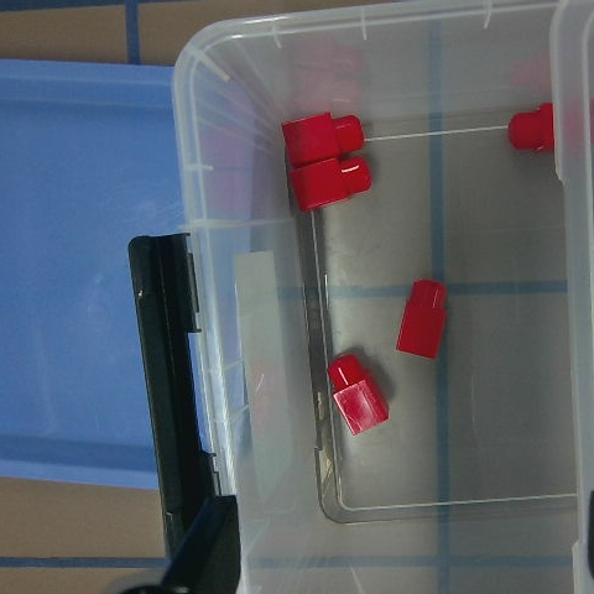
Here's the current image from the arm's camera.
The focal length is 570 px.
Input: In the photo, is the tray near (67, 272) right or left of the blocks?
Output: left
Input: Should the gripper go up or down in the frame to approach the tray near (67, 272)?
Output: up
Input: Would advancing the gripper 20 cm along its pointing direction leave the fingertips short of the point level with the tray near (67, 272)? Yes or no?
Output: Yes.
